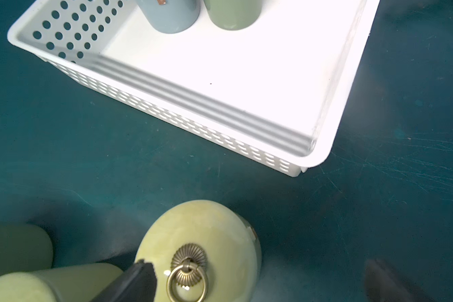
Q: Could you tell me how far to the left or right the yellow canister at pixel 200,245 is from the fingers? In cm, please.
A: 3.6 cm to the left.
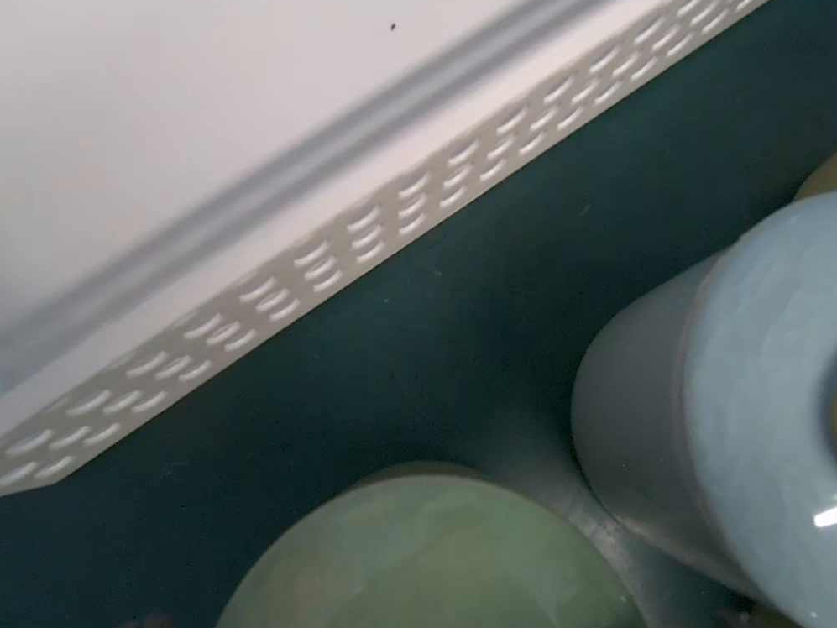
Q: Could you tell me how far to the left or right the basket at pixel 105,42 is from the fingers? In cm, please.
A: 11.4 cm to the left.
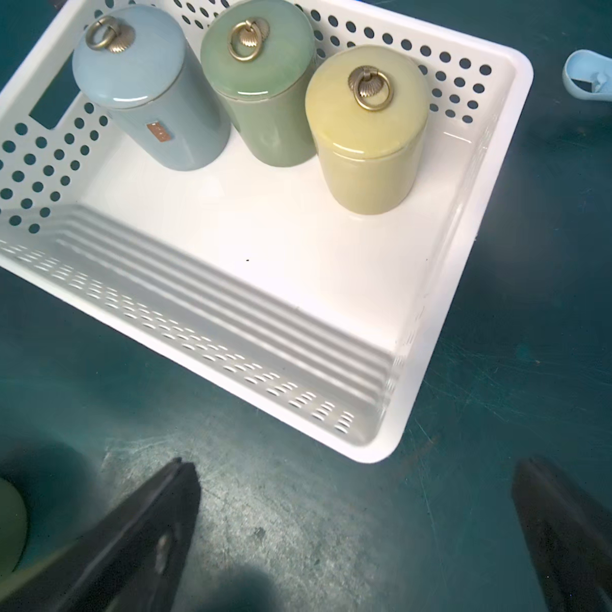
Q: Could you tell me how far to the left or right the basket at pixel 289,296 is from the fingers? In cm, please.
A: 5.1 cm to the left.
